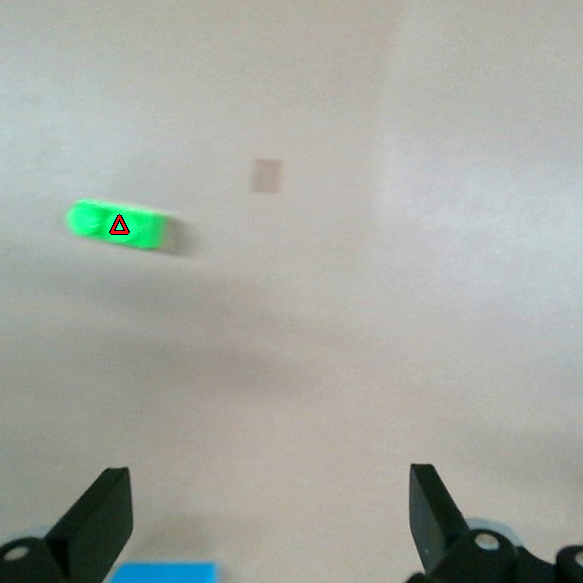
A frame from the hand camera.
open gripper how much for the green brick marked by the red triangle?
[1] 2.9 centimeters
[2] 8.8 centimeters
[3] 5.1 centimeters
[1]

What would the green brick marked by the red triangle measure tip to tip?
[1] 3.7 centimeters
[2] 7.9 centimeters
[2]

